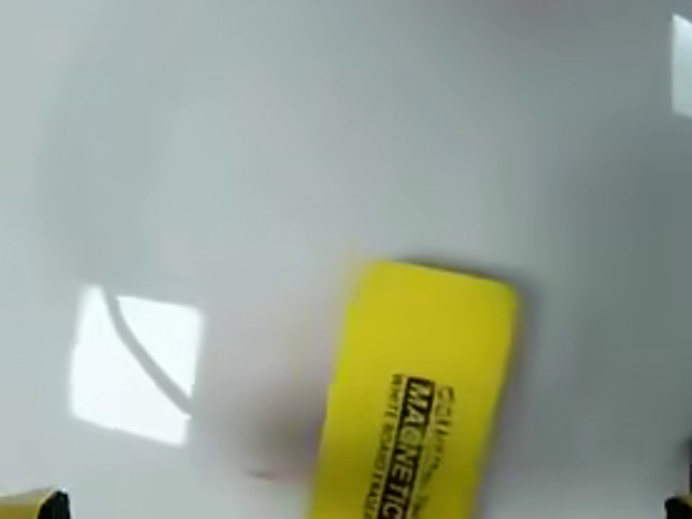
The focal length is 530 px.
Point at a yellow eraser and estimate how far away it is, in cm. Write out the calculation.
Pixel: (423, 353)
Edge pixels: (325, 421), (483, 457)
Size in the image = sqrt((483 - 325)**2 + (457 - 421)**2) = 162 px
Actual size ~ 4.8 cm
Depth = focal length * actual size / size in the image = 530 * 4.8 / 162 = 15.7 cm
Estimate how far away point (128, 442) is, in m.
0.175
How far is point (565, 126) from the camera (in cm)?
18.0
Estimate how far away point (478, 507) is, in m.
0.172
